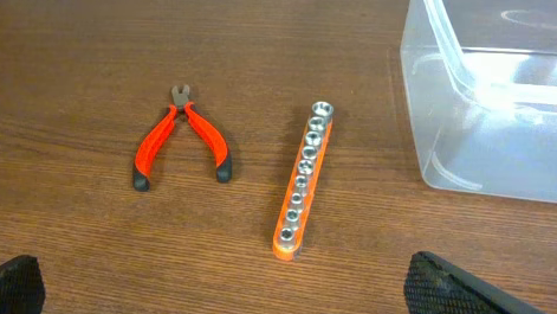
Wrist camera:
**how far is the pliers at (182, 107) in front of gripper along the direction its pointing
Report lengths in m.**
0.229 meters more.

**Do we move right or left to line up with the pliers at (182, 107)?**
That's left.

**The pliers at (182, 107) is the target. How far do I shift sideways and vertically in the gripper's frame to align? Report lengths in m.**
You'd move 0.037 meters to the left and 0.045 meters down.

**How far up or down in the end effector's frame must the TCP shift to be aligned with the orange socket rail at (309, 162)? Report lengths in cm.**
It's 5.9 centimeters down.

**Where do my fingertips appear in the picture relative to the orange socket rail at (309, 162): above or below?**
The fingertips appear below the orange socket rail at (309, 162) in the picture.

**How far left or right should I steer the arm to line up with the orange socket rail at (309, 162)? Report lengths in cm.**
5.7 centimeters to the right, roughly.

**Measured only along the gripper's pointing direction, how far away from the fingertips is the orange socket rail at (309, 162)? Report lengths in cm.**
That'd be 16.0 centimeters.

